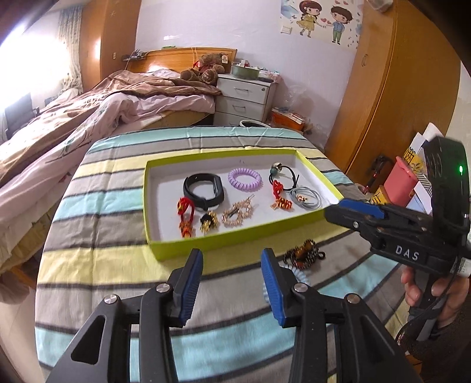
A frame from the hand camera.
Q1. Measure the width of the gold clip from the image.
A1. 1.0 inches.

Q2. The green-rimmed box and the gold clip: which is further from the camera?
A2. The gold clip.

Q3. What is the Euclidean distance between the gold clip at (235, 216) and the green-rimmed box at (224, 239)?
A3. 2.1 inches.

